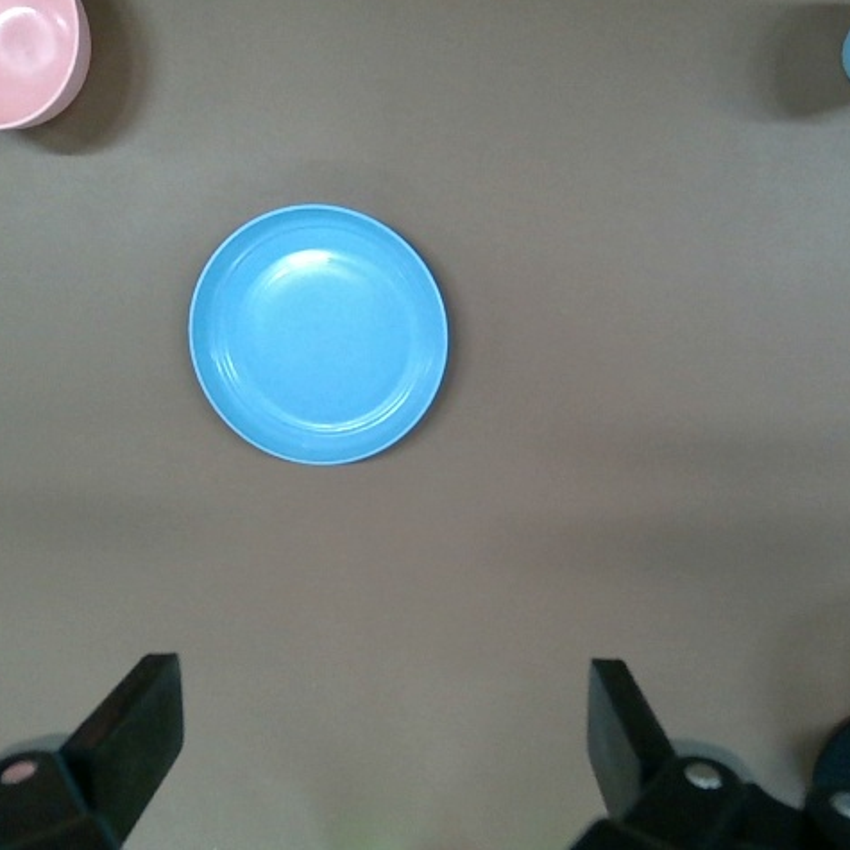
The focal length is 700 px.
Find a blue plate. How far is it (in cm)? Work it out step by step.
Location: (319, 330)
Edges: (318, 206), (318, 464)
Apparent size = 464 - 206 = 258 px
Real size ≈ 19.7 cm
Distance from the camera = focal length * real size / apparent size = 700 * 19.7 / 258 = 53.4 cm
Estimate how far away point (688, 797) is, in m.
0.099
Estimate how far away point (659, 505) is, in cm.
57.2
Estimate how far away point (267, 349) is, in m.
0.548
